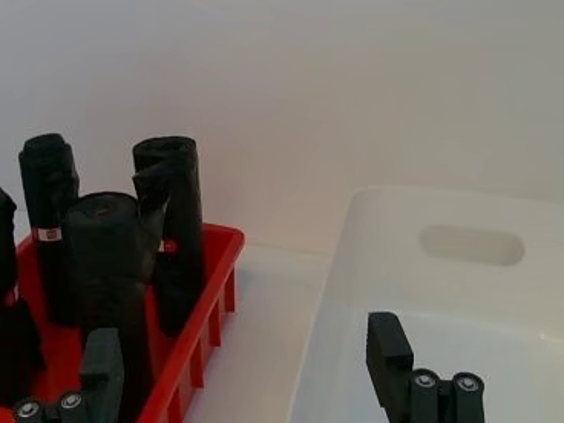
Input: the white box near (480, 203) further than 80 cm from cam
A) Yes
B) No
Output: B
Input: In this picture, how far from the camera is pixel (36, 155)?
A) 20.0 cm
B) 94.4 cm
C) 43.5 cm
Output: C
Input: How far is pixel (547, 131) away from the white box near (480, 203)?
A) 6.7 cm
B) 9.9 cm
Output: B
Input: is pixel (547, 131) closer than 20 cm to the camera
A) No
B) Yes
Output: A
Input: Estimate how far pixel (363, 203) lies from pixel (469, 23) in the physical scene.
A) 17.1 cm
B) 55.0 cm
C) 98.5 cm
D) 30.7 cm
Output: A
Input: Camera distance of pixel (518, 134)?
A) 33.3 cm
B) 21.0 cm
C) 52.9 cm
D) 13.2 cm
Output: C
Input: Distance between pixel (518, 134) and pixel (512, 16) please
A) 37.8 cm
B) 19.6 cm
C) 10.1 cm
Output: C
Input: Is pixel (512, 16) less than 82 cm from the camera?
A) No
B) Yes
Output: B
